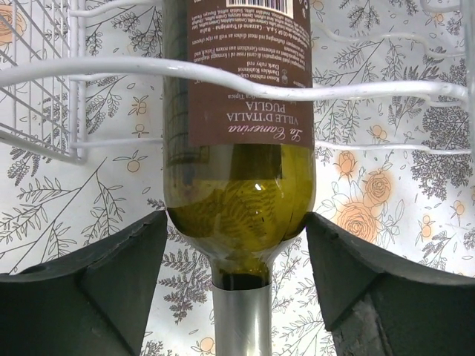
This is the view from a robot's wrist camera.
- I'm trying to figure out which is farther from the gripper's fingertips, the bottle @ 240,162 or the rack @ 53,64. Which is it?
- The rack
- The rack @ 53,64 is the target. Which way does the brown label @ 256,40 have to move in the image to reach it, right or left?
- Left
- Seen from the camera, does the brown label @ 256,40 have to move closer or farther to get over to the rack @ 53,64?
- Closer
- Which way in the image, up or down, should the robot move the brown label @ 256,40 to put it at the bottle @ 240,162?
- Down
